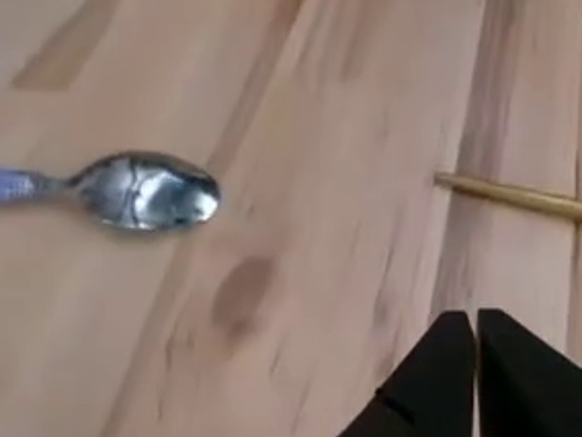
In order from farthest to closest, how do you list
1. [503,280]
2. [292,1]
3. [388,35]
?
[292,1]
[388,35]
[503,280]

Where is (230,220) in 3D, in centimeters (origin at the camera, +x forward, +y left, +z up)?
(25.6, 2.1, -0.1)

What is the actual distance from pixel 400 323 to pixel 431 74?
11.6cm

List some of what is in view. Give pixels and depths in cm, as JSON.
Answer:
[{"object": "blue-handled spoon", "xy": [29, 185], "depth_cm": 28.3}]

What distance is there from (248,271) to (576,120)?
13.7 centimetres

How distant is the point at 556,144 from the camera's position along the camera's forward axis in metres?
0.240

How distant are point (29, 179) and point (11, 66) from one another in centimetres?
8.8

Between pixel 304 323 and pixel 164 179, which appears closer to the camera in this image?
pixel 304 323

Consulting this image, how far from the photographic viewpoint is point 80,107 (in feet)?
1.029

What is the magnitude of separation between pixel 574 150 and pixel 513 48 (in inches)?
2.48

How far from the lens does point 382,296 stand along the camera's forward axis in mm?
222

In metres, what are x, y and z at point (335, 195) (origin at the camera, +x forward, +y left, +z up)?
(0.251, -0.017, 0.008)

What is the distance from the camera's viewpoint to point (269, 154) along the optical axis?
0.891ft

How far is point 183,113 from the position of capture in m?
0.296

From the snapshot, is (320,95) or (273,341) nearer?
(273,341)

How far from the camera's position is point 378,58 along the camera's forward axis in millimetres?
290

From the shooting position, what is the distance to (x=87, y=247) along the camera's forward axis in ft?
0.870

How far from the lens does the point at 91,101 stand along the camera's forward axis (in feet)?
1.033
